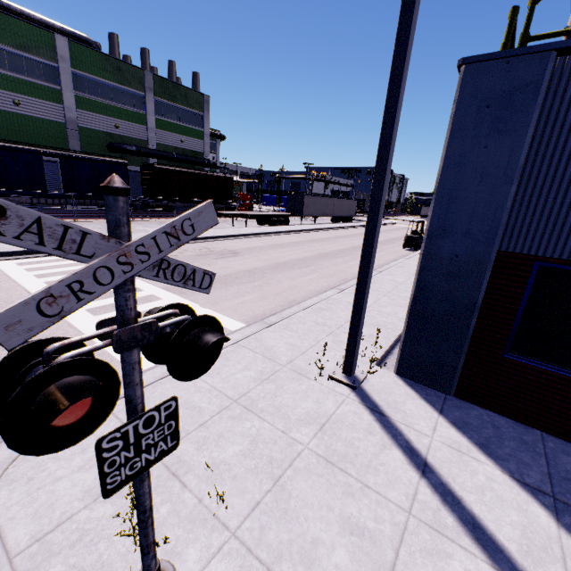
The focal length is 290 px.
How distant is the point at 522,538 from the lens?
2.77m

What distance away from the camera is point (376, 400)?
14.9 feet

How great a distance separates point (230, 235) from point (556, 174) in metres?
18.9

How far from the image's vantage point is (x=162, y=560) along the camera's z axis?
2.29m

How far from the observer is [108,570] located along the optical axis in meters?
2.29

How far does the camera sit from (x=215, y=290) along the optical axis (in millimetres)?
9766

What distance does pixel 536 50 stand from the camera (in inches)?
134

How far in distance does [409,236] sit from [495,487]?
69.5 feet

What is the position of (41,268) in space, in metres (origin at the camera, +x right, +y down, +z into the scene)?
(-8.96, -0.61, 10.48)

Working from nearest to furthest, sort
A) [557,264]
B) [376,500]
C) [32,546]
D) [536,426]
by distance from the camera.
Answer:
[32,546] → [376,500] → [557,264] → [536,426]

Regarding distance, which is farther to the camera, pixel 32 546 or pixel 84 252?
pixel 32 546

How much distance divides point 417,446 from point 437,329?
1.86m

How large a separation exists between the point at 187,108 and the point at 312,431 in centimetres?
4260

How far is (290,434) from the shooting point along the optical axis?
148 inches

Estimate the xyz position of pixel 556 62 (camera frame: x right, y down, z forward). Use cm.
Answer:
(333, -275, 351)

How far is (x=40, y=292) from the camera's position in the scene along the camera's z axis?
110 cm

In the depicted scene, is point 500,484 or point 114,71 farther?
point 114,71

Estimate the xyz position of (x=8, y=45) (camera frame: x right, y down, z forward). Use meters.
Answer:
(-22.32, -19.30, 23.00)

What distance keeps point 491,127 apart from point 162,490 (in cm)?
590

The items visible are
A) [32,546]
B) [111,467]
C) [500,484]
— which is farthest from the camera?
[500,484]

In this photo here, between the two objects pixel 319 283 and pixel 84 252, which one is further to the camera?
pixel 319 283

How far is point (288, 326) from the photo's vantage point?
6.87 meters

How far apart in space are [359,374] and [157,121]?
39055mm
